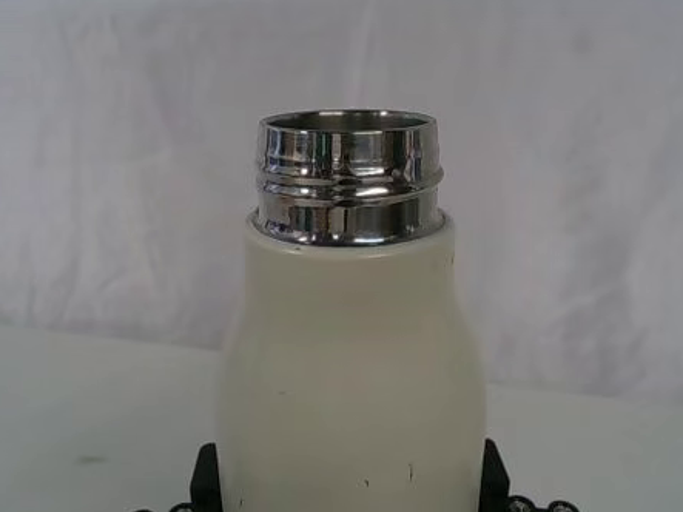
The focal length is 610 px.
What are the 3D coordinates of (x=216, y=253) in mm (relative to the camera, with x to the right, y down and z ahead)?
(-119, -2, 578)

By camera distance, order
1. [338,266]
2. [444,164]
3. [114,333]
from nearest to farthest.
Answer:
1. [338,266]
2. [444,164]
3. [114,333]

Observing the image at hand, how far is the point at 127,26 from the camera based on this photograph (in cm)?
53.3

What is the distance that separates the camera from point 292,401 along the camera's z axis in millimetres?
131

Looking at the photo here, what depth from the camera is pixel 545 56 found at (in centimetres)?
47.1

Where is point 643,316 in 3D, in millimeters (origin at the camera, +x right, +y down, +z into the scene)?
(252, 51, 511)

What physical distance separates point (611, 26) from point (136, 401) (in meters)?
0.454

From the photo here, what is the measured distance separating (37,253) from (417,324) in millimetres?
594

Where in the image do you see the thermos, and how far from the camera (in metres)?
[350,395], 0.128 metres

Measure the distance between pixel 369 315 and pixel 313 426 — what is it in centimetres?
2.7

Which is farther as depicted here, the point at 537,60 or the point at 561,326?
the point at 561,326

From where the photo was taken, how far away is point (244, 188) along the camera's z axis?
0.551 metres

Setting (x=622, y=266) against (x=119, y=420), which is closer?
(x=119, y=420)

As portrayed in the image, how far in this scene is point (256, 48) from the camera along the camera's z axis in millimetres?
513

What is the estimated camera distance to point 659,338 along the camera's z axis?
1.683ft

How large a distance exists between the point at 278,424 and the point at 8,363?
462mm

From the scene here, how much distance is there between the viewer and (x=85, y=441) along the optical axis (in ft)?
1.324

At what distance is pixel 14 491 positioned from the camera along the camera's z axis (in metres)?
0.356
